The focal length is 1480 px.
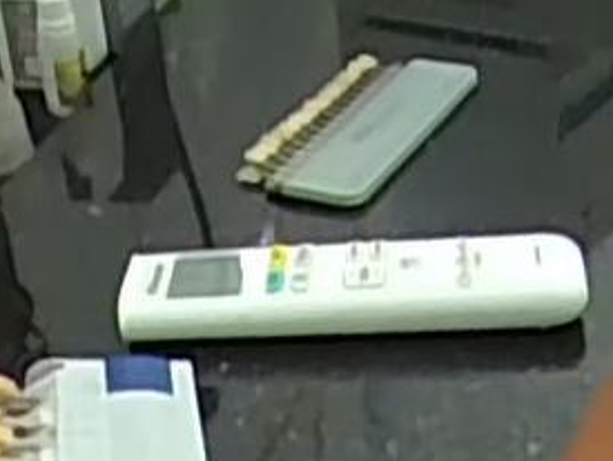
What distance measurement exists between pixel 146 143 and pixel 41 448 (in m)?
0.470

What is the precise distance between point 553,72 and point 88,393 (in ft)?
2.912

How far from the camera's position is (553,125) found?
138.6 cm

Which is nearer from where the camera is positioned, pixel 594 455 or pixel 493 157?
pixel 594 455

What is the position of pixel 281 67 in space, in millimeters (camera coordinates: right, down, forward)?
(-18, -120, 1112)

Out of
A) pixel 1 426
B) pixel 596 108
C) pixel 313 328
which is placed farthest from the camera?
pixel 596 108

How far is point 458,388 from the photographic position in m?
0.545

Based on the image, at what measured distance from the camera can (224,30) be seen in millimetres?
1042

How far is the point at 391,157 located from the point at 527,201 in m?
0.781

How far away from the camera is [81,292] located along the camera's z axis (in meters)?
0.960

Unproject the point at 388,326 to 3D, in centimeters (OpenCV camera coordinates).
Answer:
(3.2, 3.7, 56.7)

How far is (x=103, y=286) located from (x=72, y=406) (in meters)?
0.461

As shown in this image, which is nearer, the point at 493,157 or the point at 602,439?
the point at 602,439

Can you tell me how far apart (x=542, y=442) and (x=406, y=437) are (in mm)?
47

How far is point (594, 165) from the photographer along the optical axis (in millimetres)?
1534

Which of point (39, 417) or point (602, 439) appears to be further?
point (39, 417)

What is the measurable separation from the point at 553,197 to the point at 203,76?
1.857 ft

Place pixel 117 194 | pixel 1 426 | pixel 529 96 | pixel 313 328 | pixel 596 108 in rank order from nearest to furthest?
1. pixel 1 426
2. pixel 313 328
3. pixel 117 194
4. pixel 529 96
5. pixel 596 108

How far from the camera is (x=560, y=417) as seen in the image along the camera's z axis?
518 millimetres

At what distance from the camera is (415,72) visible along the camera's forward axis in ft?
2.544

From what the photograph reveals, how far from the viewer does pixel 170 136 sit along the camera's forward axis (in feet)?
3.187

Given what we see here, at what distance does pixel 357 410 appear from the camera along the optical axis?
1.756ft

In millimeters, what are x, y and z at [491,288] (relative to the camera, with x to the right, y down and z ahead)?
(70, 22, 564)
